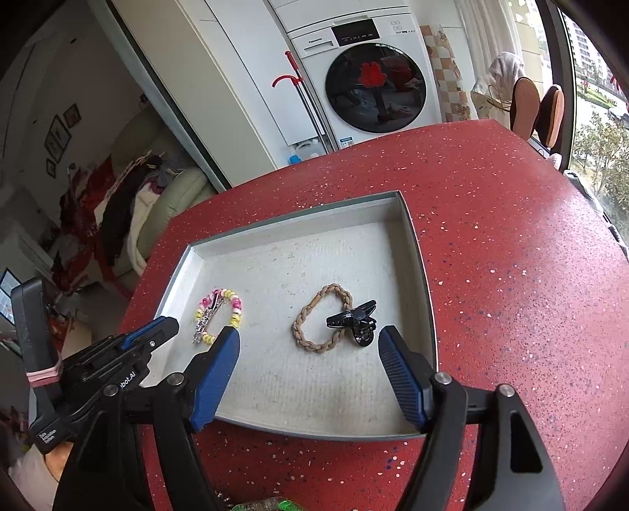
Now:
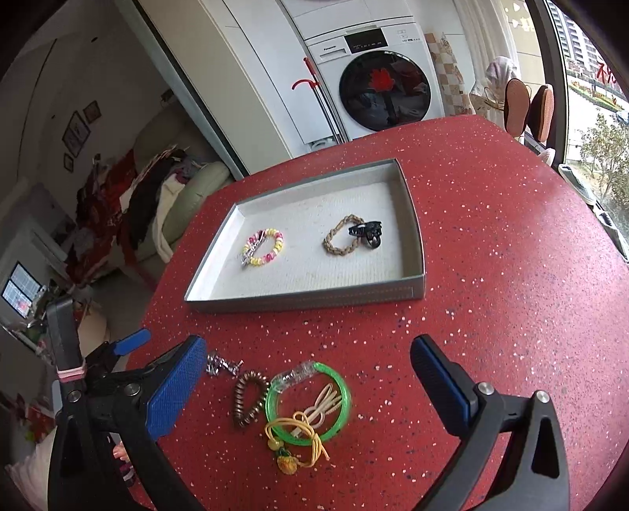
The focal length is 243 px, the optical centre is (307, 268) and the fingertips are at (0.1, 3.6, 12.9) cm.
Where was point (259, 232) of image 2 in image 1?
[214, 292]
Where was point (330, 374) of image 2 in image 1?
out of view
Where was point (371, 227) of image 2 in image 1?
[360, 317]
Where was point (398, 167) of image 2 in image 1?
[403, 204]
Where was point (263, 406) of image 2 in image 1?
out of view
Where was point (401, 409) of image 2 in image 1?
out of view
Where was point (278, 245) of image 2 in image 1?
[234, 319]
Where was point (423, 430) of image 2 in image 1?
out of view
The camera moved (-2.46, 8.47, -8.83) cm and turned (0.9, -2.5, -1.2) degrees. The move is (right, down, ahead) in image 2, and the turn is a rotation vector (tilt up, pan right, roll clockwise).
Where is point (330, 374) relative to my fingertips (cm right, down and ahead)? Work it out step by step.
Same point in image 1: out of view, so can't triangulate
Estimated depth ~ 18.2 cm
Right of the camera ~ 1.9 cm
Down from the camera ~ 8.6 cm
Offset = (right, down, depth) - fingertips = (1.9, 8.6, 18.2) - (0.1, 3.6, 12.9) = (1.8, 5.0, 5.3) cm
Is that point where the fingertips would close? no
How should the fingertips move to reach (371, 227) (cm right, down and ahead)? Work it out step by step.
Same point in image 1: (360, 317)
Lens distortion: small
Corrected for the turn = (360, 317) rotated by (-0.9, 2.5, 1.2) degrees = (370, 323)
Disparity in y = 323 - 227 = 96 px
Pixels from centre = 323 - 268 = 55 px
Depth = (focal length * move down - pixels from centre * move ahead) / disparity = (243 * 8.47 - 55 * (-8.83)) / 96 = (2058.21 - (-485.65)) / 96 = 2543.86 / 96 = 26.5 cm
Right of the camera ~ 7.3 cm
Down from the camera ~ -4.7 cm
Offset = (right, down, depth) - fingertips = (7.3, -4.7, 26.5) - (0.1, 3.6, 12.9) = (7.2, -8.3, 13.6) cm
Is that point where the fingertips would close? no
